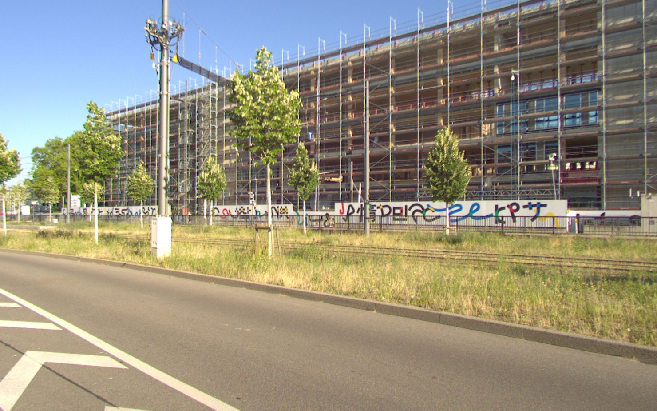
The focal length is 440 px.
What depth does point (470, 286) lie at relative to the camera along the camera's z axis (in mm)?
8164

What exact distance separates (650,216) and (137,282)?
3477 cm

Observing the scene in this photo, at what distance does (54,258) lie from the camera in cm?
1438

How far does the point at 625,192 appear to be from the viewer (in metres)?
38.2

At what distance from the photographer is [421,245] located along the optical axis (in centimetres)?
2335

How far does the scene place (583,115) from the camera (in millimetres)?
39851

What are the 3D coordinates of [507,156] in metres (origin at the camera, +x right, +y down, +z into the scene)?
(16.61, -4.44, 43.42)

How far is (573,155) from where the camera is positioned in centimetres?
4753

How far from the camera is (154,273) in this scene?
10487mm

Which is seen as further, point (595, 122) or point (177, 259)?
point (595, 122)

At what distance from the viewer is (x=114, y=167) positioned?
60.1 ft

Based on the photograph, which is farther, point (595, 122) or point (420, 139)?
point (420, 139)

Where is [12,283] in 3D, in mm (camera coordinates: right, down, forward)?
(-6760, 1634, 8886)

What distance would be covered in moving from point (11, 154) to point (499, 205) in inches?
1346

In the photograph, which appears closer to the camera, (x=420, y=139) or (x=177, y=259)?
(x=177, y=259)

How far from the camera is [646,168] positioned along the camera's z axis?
37.5 meters

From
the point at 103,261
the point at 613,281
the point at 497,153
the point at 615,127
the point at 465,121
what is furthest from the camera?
the point at 465,121

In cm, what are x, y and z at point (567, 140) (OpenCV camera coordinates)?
(2118, -564, 4174)

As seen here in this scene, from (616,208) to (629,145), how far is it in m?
4.91

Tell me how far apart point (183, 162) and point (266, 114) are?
61.6 m

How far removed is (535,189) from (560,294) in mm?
37152

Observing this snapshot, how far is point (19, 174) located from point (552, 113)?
133 ft

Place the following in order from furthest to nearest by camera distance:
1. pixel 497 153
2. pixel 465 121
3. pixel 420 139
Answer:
pixel 420 139 → pixel 465 121 → pixel 497 153
